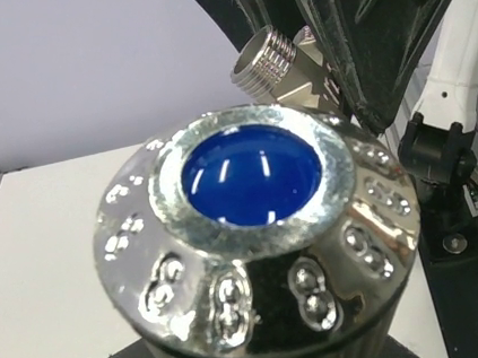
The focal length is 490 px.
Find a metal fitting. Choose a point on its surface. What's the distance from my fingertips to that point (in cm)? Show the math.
Where the fingertips would meet: pixel (282, 285), depth ≈ 14.9 cm
Metal fitting: pixel (279, 73), depth ≈ 15.1 cm
Forward = object depth − fingertip depth = 15.1 − 14.9 = 0.2 cm
Right of the fingertips ≈ -0.1 cm
Down from the fingertips ≈ -6.5 cm
Straight-line distance = √(forward² + right² + down²) = √(0.2² + (-0.1)² + (-6.5)²) = 6.5 cm
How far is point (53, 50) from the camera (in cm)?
77.7
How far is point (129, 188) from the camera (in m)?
0.065
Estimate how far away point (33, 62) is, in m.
0.789
